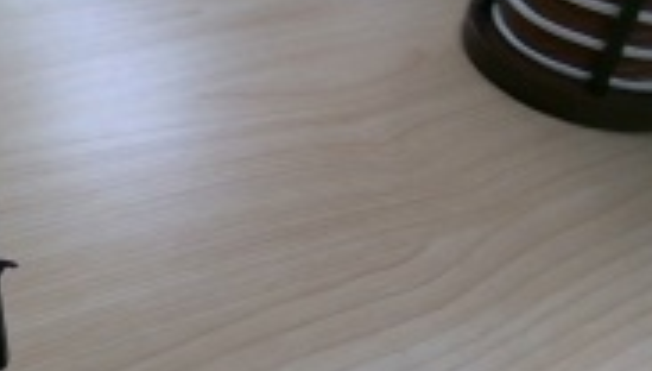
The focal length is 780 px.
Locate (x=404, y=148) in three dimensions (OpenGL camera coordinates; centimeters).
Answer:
(2.7, 1.3, -27.4)

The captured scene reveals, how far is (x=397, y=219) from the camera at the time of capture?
0.246m

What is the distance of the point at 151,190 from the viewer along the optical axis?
24.1cm

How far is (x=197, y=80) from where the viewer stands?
29.0cm

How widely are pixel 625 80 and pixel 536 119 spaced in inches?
1.35

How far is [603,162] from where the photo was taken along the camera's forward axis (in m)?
0.282

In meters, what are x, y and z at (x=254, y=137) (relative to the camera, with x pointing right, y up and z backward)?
(-0.025, 0.016, -0.268)

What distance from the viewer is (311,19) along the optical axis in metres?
0.334

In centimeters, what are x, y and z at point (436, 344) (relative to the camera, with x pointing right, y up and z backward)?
(3.0, -4.3, -21.0)

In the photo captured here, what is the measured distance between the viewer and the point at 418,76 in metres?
0.310

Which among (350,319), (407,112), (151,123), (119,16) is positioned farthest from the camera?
(119,16)

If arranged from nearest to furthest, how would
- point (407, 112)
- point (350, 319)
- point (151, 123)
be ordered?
point (350, 319) → point (151, 123) → point (407, 112)

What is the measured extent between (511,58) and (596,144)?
47 mm

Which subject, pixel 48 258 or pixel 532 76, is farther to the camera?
pixel 532 76

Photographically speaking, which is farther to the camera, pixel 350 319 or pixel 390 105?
pixel 390 105

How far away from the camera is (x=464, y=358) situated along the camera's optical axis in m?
0.207

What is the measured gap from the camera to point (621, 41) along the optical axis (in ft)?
0.916

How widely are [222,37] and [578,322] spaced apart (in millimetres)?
177

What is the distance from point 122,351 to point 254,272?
45 mm

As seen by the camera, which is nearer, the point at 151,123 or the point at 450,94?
the point at 151,123

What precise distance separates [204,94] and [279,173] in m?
0.050

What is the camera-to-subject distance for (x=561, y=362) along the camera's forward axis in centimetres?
21.0

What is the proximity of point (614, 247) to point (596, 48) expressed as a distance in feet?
0.260
